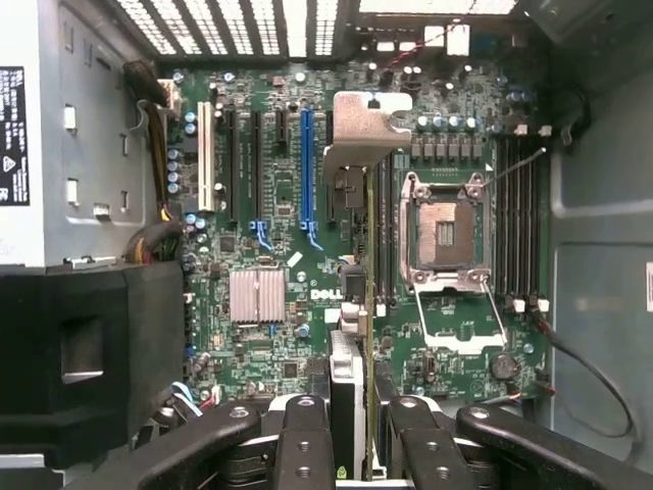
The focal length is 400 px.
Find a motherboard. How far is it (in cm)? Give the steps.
Location: (275, 257)
Opposite edges: (185, 238), (547, 227)
Span in pixels = sqrt((547 - 185)^2 + (238 - 227)^2) = 362 px
Physical span: about 30.5 cm
Depth = focal length * physical span / span in pixels = 400 * 30.5 / 362 = 33.7 cm
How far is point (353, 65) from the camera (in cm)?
33.3
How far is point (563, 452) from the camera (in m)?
0.084
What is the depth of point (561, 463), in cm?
8.1
